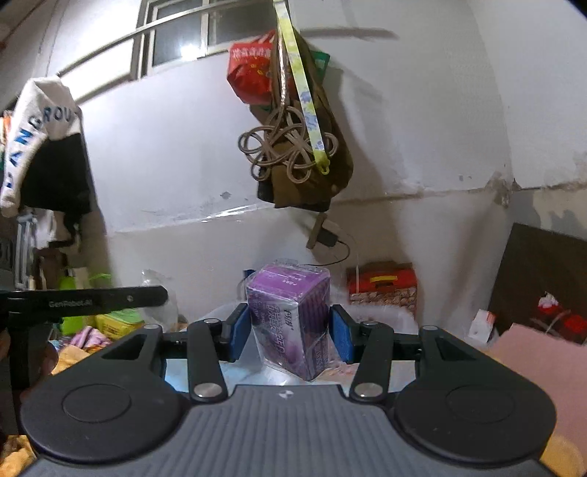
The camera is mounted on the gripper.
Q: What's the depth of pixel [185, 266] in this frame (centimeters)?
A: 104.1cm, roughly.
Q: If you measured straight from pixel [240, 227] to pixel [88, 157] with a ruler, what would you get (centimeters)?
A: The distance is about 85.4cm.
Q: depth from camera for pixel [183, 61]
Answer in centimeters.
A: The depth is 94.0cm.
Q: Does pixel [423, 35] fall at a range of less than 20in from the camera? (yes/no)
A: No
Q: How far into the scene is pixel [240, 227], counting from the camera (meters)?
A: Maybe 0.996m.
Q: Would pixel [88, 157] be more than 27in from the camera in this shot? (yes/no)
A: Yes
